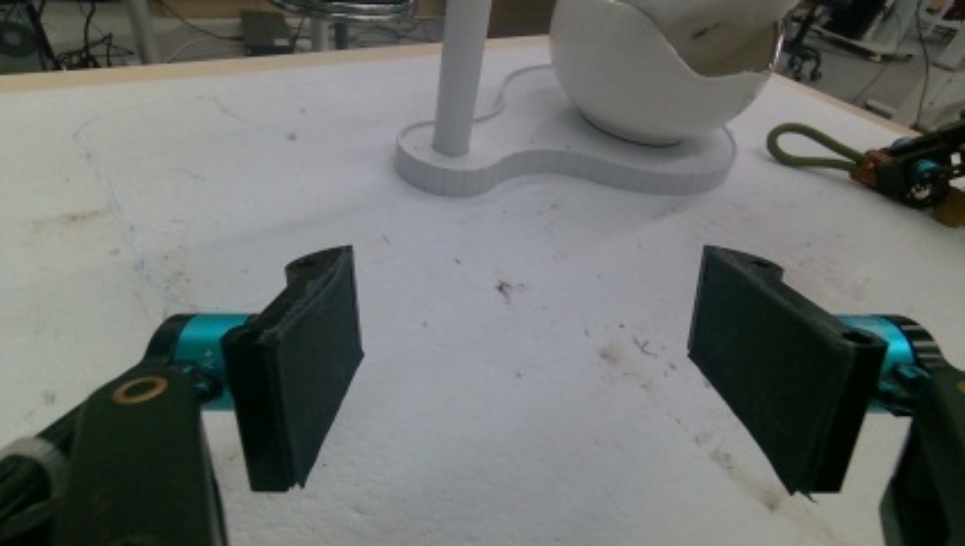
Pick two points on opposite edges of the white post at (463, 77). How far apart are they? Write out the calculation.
True size: about 1.9 cm
Edges: (441, 75), (479, 79)
Apparent size = sqrt((479 - 441)^2 + (79 - 75)^2) = 38 px
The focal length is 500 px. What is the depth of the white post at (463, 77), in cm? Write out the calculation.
Depth = focal length * true size / apparent size = 500 * 1.9 / 38 = 25.0 cm
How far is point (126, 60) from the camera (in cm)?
155.9
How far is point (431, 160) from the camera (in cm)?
25.8
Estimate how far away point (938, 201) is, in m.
0.341
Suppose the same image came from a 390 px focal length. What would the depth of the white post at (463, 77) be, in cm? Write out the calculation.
Depth = focal length * true size / apparent size = 390 * 1.9 / 38 = 19.5 cm
